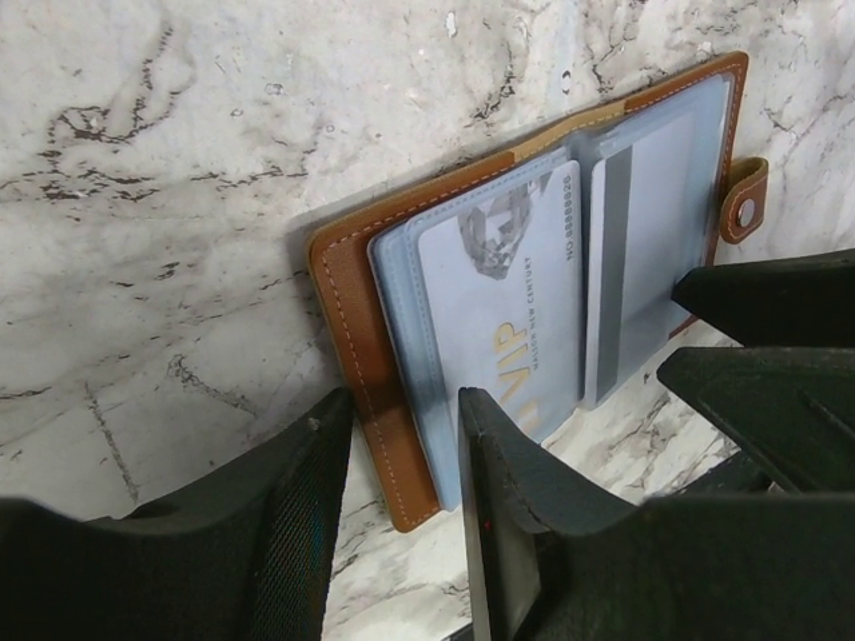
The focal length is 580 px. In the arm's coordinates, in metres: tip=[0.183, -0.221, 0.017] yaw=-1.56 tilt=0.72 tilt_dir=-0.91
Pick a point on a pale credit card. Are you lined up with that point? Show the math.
Pale credit card: pixel (502, 261)
Going straight down, the gripper lands at: (398, 395)
Gap right in the picture ≈ 0.031 m
Gap up in the picture ≈ 0.032 m
Picture right, in the arm's axes = (cos(yaw), sin(yaw)) = (cos(-1.56), sin(-1.56)) = (0.011, -1.000)
Picture up, in the arm's axes = (-sin(yaw), cos(yaw)) = (1.000, 0.011)
Move = gap right · picture right + gap up · picture up = 0.031 · (0.011, -1.000) + 0.032 · (1.000, 0.011) = (0.032, -0.031) m
New position = tip + move = (0.183, -0.221) + (0.032, -0.031) = (0.215, -0.252) m
Distance to move = √(0.032² + (-0.031)²) = 0.045 m
Lined up (within 0.02 m)? 0.045 ≥ 0.02, so no
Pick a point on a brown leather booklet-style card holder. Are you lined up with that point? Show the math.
Brown leather booklet-style card holder: pixel (337, 257)
Going straight down, the gripper lands at: (398, 395)
Gap right in the picture ≈ -0.013 m
Gap up in the picture ≈ 0.040 m
Picture right, in the arm's axes = (cos(yaw), sin(yaw)) = (cos(-1.56), sin(-1.56)) = (0.011, -1.000)
Picture up, in the arm's axes = (-sin(yaw), cos(yaw)) = (1.000, 0.011)
Move = gap right · picture right + gap up · picture up = -0.013 · (0.011, -1.000) + 0.040 · (1.000, 0.011) = (0.040, 0.013) m
New position = tip + move = (0.183, -0.221) + (0.040, 0.013) = (0.223, -0.208) m
Distance to move = √(0.040² + 0.013²) = 0.042 m
Lined up (within 0.02 m)? 0.042 ≥ 0.02, so no
